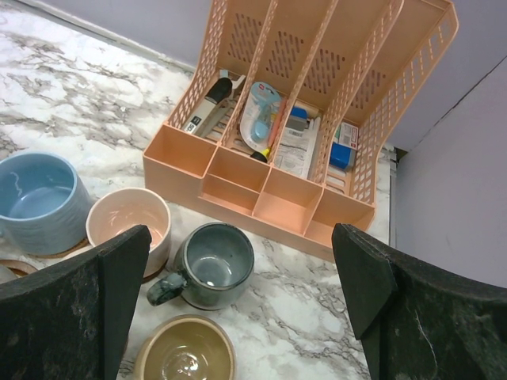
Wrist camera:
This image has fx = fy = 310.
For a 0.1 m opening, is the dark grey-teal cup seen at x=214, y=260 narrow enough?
Yes.
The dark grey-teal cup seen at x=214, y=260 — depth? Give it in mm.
It's about 425 mm away.
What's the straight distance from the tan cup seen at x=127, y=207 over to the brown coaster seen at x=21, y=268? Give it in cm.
About 14.0 cm apart.
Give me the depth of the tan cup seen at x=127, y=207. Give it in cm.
38.1 cm.
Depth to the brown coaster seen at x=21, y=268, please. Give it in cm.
The brown coaster seen at x=21, y=268 sits about 36.4 cm away.
